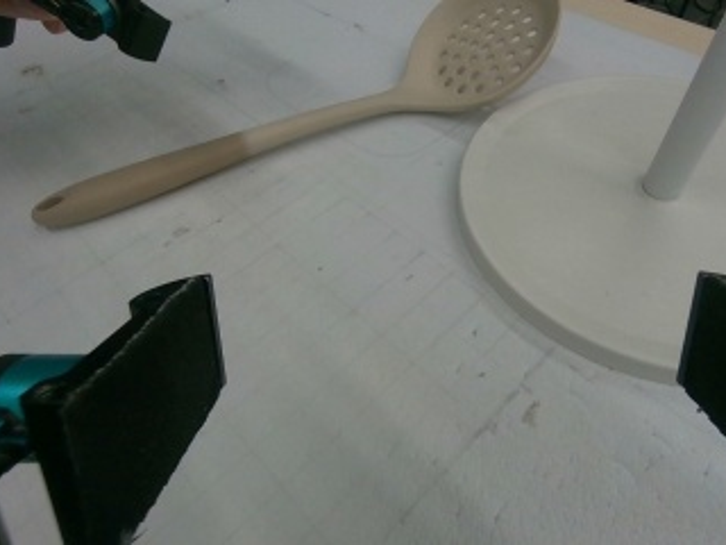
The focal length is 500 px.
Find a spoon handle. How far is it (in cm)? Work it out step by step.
Pixel: (130, 185)
Edges: (35, 217), (401, 95)
Apparent size = √((401 - 35)² + (217 - 95)²) = 386 px
Real size ≈ 22.1 cm
Depth = focal length × real size / apparent size = 500 × 22.1 / 386 = 28.6 cm
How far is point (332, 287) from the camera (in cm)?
23.9
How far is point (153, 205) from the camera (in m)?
0.28
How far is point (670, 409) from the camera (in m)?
0.19
